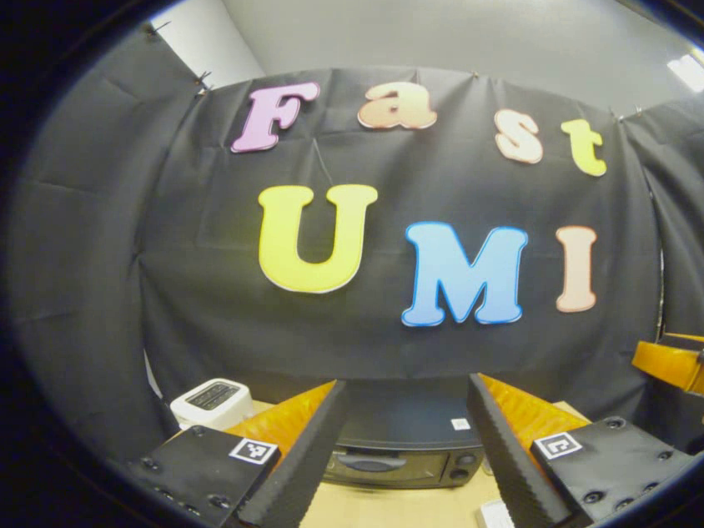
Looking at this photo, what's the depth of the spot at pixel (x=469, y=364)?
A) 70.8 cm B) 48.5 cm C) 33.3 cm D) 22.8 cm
A) 70.8 cm

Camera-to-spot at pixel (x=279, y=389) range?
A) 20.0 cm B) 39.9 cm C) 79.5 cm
C) 79.5 cm

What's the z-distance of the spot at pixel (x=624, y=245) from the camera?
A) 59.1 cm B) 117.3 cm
A) 59.1 cm

